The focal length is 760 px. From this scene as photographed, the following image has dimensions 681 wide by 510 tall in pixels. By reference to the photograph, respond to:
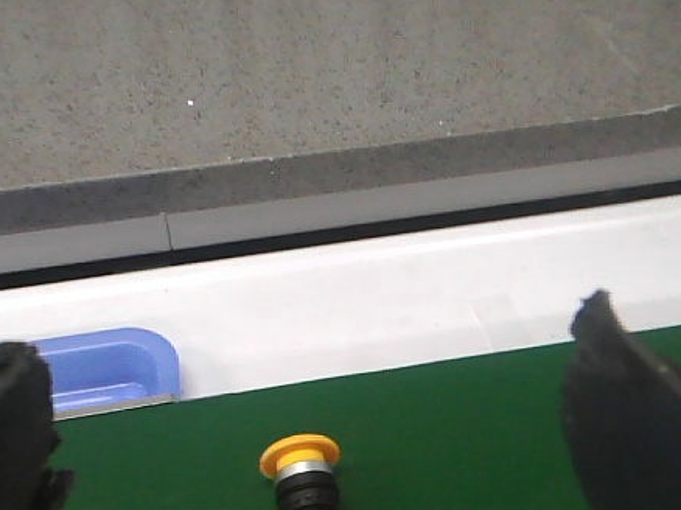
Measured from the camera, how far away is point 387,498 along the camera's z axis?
0.376 m

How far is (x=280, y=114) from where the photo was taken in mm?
568

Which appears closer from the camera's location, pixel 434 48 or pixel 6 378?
pixel 6 378

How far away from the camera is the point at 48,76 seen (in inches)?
23.55

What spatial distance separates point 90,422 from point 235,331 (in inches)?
5.91

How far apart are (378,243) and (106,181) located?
213mm

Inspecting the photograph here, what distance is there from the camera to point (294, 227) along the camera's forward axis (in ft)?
1.920

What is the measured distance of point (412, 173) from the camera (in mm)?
566

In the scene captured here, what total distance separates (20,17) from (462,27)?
39.8cm

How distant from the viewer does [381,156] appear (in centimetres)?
54.9

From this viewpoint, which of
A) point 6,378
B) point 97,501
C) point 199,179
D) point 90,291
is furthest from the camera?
point 90,291

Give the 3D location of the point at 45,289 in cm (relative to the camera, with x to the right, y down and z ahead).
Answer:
(-21.8, 2.6, 56.0)

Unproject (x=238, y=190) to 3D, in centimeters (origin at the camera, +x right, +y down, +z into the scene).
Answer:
(-7.3, -4.6, 54.0)

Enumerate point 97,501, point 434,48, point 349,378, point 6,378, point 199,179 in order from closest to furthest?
1. point 6,378
2. point 97,501
3. point 349,378
4. point 199,179
5. point 434,48

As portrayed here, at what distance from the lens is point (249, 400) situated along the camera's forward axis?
41.3 cm

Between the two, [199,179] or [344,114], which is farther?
[344,114]

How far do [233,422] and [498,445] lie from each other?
0.444 feet

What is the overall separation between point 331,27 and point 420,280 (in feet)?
0.828

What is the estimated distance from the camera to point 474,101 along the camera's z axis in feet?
1.935

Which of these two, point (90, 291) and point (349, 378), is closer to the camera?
point (349, 378)

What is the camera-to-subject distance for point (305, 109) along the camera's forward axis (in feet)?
1.875

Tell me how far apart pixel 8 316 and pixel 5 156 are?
114 mm

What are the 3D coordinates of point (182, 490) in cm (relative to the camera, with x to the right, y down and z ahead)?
(-7.6, 11.3, 37.5)
